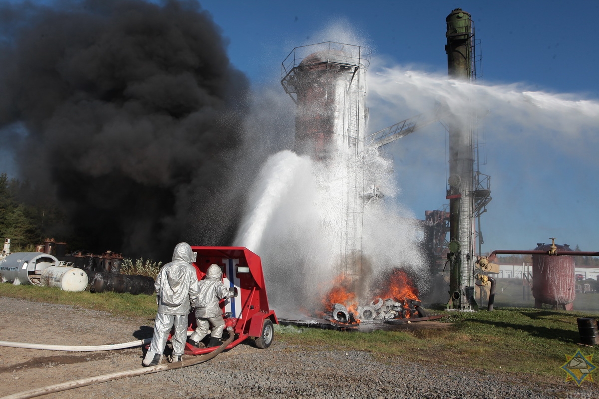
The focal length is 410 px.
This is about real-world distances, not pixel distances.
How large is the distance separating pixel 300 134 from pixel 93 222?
16.1m

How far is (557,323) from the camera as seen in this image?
45.4 feet

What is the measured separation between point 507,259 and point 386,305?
63.4 metres

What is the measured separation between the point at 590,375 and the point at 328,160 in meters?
16.1

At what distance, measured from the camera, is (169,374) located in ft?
19.1

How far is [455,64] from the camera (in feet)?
67.1

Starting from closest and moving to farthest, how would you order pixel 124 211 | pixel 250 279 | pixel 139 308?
pixel 250 279 < pixel 139 308 < pixel 124 211

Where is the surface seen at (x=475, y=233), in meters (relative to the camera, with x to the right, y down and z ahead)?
(10.02, 1.94, 23.31)

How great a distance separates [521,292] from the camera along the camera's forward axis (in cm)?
4628

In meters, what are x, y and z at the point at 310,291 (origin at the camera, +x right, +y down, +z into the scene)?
(0.50, 4.30, 19.25)

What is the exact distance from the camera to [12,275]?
64.7ft

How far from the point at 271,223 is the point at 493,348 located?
7855 mm

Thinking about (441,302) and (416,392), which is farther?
(441,302)

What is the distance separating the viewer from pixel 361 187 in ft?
70.6

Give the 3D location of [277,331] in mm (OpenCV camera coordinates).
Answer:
(-541, 3229, 10000)

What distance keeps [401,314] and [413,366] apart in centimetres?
789

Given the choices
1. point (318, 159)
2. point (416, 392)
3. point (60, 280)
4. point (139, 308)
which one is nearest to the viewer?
point (416, 392)

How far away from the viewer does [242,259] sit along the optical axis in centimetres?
781

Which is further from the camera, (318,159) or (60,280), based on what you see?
(318,159)

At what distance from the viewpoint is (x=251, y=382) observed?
219 inches

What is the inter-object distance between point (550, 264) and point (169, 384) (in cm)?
2599

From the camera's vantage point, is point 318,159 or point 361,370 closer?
point 361,370

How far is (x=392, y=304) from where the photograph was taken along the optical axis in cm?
1495
